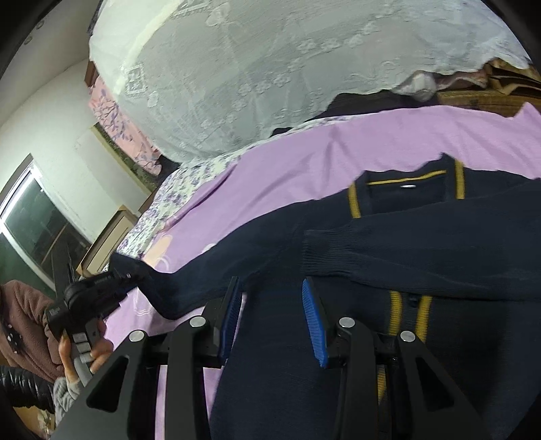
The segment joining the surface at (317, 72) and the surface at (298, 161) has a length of 0.284 metres.
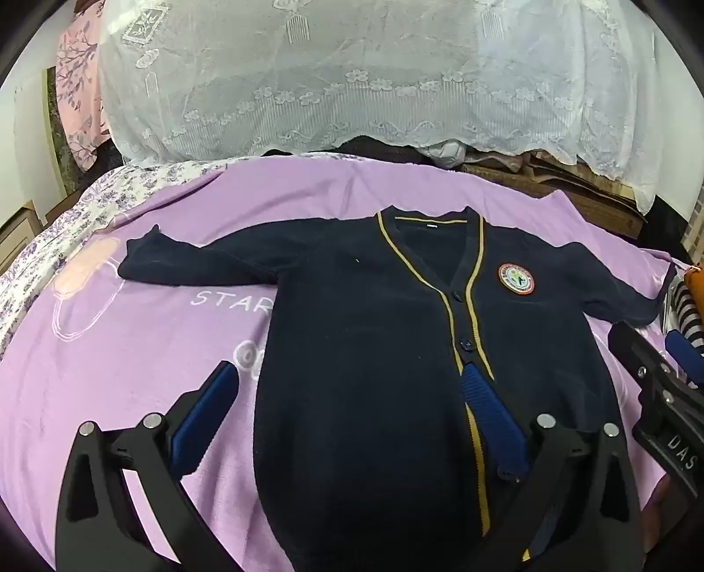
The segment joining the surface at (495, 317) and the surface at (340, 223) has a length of 0.227 metres.
